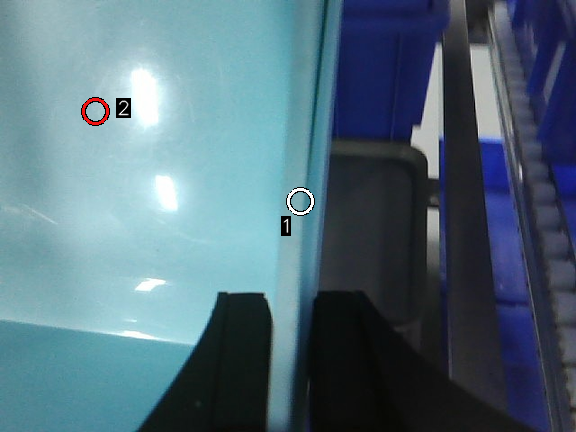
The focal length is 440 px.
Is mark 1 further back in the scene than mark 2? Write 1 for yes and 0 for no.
0
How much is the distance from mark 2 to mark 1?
about 5.4 in
